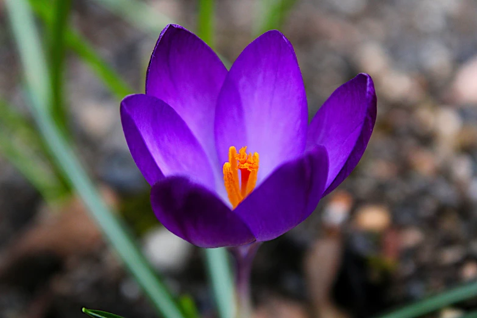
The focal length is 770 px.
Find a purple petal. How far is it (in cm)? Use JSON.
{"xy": [188, 81], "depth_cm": 16.3}
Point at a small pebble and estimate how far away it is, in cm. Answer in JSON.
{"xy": [373, 218], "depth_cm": 23.0}
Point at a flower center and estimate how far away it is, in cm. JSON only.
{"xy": [245, 174], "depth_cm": 16.6}
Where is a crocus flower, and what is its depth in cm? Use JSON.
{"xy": [237, 123], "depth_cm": 17.0}
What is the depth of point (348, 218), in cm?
23.5
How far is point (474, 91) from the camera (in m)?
0.28
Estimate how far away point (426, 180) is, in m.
0.24
